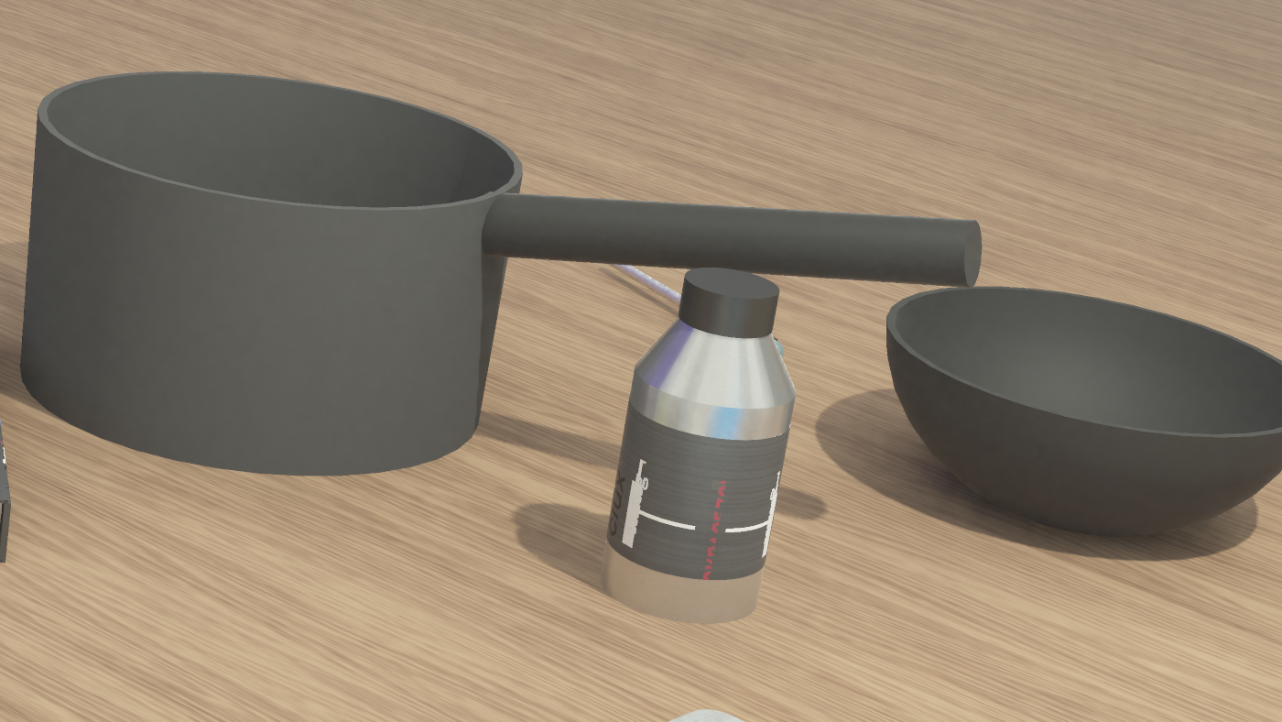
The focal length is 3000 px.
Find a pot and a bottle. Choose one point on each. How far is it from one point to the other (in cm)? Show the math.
Pot: at (336, 290), depth ≈ 98.9 cm
Bottle: at (701, 456), depth ≈ 92.5 cm
Gap across the image ≈ 13.0 cm
Depth gap = 98.9 − 92.5 = 6.4 cm
Distance = √(gap across the image² + depth gap²) = √(13.0² + 6.4²) = 14.5 cm
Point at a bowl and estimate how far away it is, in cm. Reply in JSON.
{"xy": [1091, 382], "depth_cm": 116.2}
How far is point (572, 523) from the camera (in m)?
1.008
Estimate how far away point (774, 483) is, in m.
0.943
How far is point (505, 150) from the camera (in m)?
1.083
